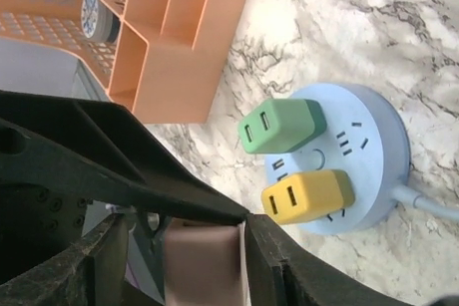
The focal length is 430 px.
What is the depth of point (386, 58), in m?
0.289
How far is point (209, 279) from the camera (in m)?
0.140
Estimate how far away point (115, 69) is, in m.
0.441
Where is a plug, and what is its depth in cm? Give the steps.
Location: (311, 193)
Endpoints: (264, 209), (349, 181)
Apparent size = √((349 - 264)² + (209 - 181)²) = 89 px
Real size ≈ 5.8 cm
Distance = focal length · real size / apparent size = 430 · 5.8 / 89 = 28.0 cm
